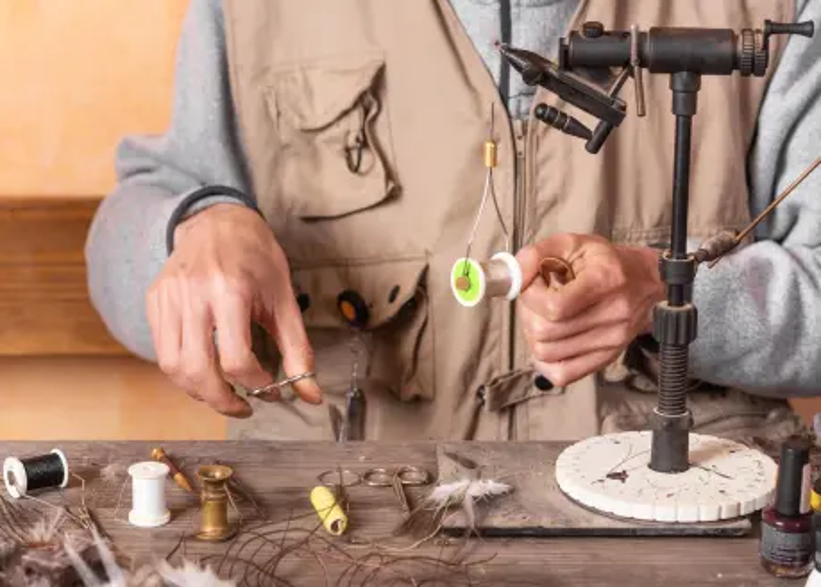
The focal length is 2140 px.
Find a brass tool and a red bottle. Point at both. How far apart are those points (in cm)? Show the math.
Brass tool: at (215, 503), depth ≈ 120.7 cm
Red bottle: at (789, 516), depth ≈ 117.2 cm
Difference in the image plane ≈ 31.8 cm
Depth difference = 120.7 − 117.2 = 3.5 cm
Distance = √(difference in the image plane² + depth difference²) = √(31.8² + 3.5²) = 32.0 cm
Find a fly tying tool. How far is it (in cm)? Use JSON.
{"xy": [499, 263], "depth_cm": 128.4}
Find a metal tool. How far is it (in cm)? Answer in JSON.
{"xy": [609, 113], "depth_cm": 121.8}
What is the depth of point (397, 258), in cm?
159.8
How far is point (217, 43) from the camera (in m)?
1.63
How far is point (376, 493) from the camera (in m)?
1.27
